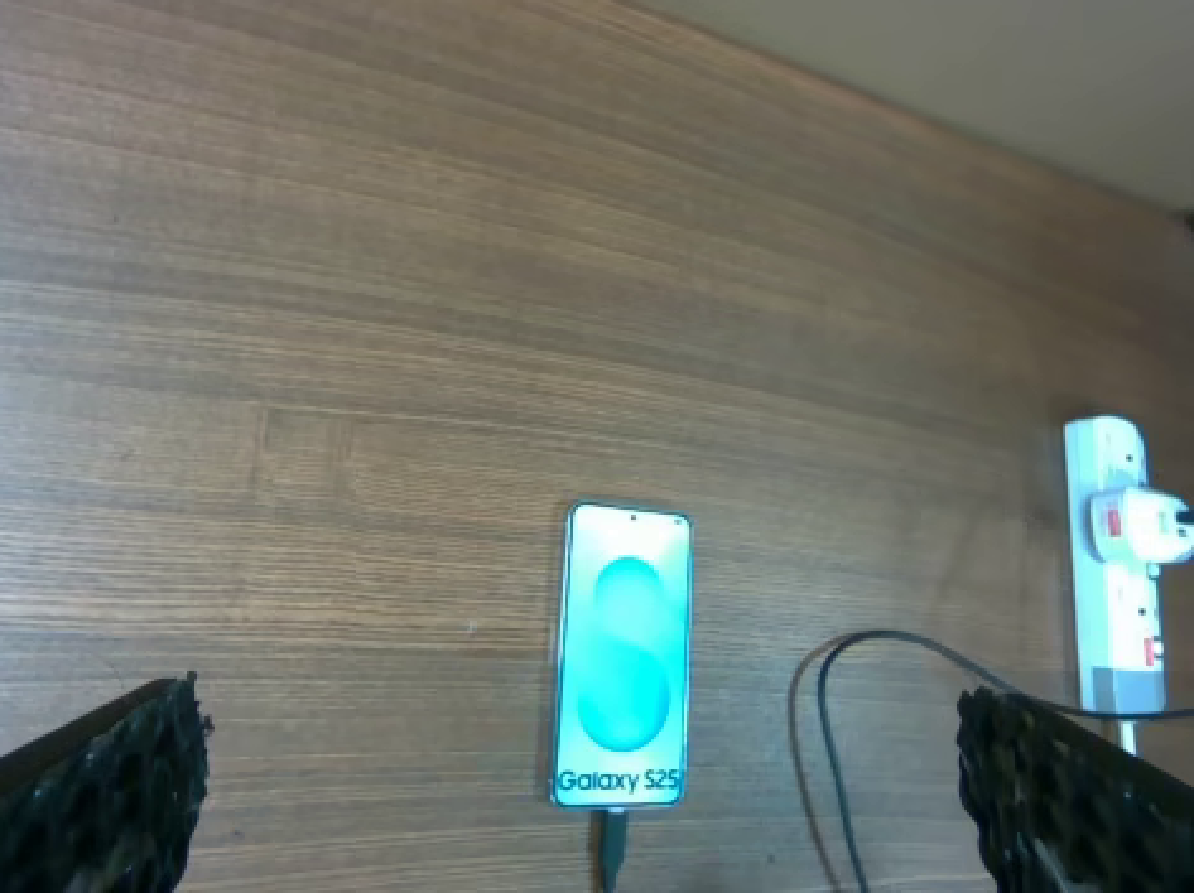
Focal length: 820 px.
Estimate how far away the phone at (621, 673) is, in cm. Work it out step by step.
Physical size: about 14.4 cm
Edge pixels: (617, 806), (627, 509)
Apparent size = sqrt((627 - 617)^2 + (806 - 509)^2) = 297 px
Distance = focal length * physical size / apparent size = 820 * 14.4 / 297 = 39.8 cm
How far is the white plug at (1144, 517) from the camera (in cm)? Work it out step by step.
Physical size: about 4.9 cm
Edge pixels: (1144, 488), (1144, 563)
Apparent size = 563 - 488 = 75 px
Distance = focal length * physical size / apparent size = 820 * 4.9 / 75 = 53.6 cm
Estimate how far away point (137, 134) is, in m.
0.37
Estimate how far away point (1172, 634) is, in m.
0.60
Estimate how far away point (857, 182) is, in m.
0.55
